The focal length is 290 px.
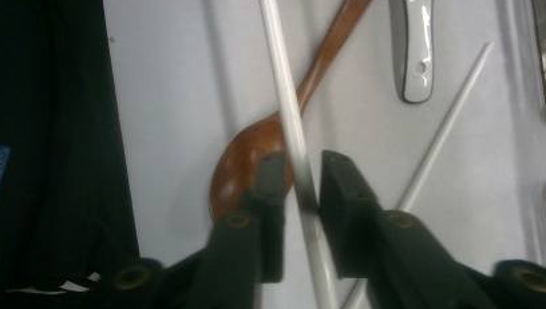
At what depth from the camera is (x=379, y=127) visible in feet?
0.584

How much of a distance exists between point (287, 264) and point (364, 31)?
14.8cm

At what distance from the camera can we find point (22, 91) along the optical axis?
0.174m

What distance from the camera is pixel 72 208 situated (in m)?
0.198

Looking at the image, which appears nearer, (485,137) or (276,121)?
(276,121)

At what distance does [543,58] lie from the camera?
0.185 metres

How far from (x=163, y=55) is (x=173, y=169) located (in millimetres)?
64

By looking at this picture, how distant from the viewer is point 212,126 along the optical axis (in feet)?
0.544

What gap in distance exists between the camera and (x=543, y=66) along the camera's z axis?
186 millimetres

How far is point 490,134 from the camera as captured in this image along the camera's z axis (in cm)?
18.7

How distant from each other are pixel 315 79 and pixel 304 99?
13 mm

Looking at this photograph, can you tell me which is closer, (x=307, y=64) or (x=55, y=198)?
(x=307, y=64)

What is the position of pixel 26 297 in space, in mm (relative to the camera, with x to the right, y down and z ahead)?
(-171, 99, 202)

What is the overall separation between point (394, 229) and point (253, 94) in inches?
4.85

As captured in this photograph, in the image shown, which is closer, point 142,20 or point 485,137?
point 142,20

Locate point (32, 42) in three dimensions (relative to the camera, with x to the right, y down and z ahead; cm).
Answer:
(-14.6, -6.8, 17.7)

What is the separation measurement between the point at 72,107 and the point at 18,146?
39 mm

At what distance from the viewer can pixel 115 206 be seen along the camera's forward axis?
0.201 metres

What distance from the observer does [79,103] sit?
0.196 meters

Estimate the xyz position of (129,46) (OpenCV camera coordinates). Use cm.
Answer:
(-7.9, -6.0, 16.0)

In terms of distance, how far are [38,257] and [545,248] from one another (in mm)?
344
